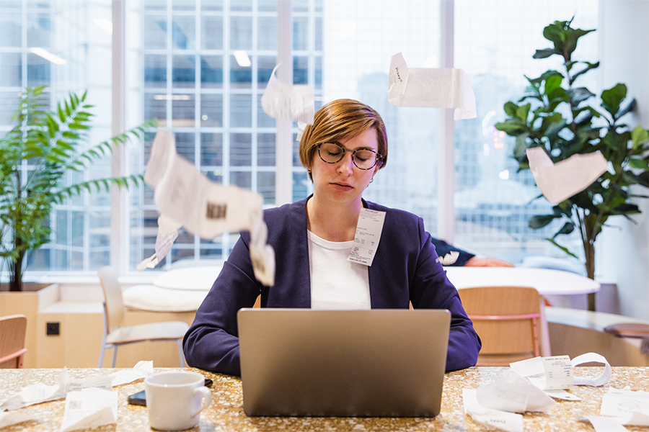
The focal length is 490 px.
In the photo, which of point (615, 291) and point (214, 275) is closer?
point (214, 275)

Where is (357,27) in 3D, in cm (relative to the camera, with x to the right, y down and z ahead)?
(27, -157, 409)

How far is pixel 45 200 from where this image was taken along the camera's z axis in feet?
10.6

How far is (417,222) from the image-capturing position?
4.61ft

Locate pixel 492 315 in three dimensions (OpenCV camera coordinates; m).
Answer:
(0.66, 0.39, 1.93)

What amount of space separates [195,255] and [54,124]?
140 centimetres

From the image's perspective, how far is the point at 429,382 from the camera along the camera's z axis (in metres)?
0.78

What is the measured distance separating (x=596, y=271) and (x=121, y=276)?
3900 mm

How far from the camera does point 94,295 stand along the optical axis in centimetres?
378

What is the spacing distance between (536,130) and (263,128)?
82.6 inches

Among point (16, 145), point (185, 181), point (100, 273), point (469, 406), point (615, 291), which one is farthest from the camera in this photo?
point (615, 291)

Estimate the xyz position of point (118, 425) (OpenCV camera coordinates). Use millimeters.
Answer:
(-322, 329, 770)

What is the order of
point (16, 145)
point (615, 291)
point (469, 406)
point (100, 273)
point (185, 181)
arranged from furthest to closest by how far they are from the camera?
point (615, 291) > point (16, 145) > point (100, 273) > point (469, 406) > point (185, 181)

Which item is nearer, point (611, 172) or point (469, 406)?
point (469, 406)

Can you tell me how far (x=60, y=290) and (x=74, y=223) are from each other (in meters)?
0.54

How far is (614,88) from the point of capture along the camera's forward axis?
11.0 ft

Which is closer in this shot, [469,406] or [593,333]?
[469,406]

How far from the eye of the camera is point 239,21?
405 cm

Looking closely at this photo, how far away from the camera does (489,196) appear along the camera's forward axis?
13.5 ft

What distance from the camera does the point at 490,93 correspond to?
407cm

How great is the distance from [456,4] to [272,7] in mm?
1523

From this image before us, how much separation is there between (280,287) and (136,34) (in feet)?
11.5

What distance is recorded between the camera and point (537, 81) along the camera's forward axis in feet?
11.2
